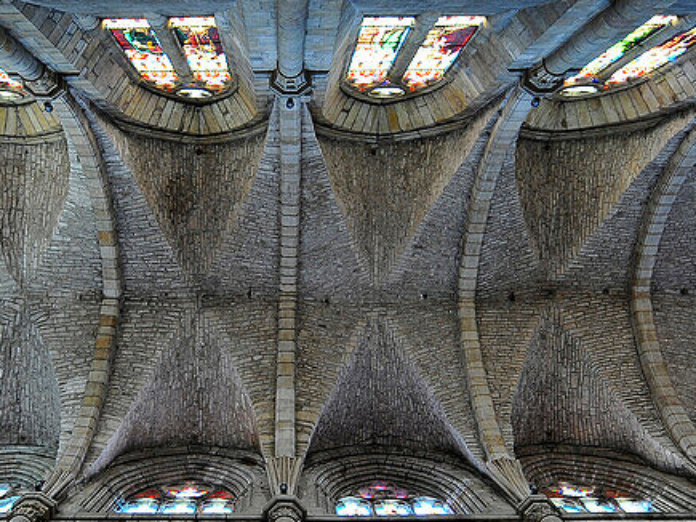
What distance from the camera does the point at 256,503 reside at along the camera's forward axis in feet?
33.8

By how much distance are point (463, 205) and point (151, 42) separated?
5.86m

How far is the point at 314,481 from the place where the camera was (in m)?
11.5

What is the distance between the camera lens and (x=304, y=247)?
12.6 meters

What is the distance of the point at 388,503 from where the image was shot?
1130 centimetres

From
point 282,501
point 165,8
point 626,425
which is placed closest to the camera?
point 165,8

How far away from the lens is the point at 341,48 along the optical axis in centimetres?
975

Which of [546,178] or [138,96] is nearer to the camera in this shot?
[138,96]

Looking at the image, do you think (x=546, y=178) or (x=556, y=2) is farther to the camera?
(x=546, y=178)

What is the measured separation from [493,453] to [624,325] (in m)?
3.89

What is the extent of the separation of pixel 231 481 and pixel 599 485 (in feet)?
21.0

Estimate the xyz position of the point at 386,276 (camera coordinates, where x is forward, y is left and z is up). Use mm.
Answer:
(12989, -627, -310)

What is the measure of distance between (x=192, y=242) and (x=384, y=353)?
13.6ft

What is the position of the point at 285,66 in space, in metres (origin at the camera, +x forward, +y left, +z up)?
(8.79, 0.84, 2.43)

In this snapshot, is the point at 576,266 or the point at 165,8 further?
the point at 576,266

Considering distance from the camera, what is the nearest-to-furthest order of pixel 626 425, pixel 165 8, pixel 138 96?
pixel 165 8
pixel 138 96
pixel 626 425

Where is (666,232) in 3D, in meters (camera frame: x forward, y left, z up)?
(13.33, -5.68, 0.47)

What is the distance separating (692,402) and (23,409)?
12540 mm

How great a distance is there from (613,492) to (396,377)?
414 centimetres

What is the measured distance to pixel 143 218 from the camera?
39.4ft

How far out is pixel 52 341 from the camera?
1258 cm

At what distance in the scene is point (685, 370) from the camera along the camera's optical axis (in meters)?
13.4

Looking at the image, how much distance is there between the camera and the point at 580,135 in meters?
12.7
